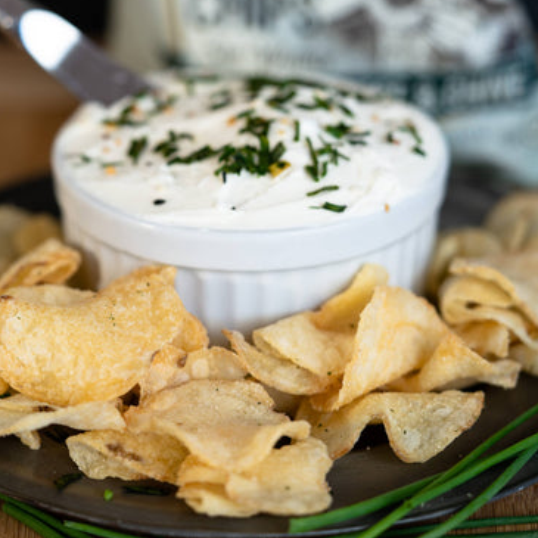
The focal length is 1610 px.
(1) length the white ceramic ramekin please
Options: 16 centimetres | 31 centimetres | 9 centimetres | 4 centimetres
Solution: 9 centimetres
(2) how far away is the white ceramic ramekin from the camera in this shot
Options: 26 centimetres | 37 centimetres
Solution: 37 centimetres
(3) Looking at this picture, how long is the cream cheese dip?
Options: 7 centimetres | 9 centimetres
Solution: 9 centimetres
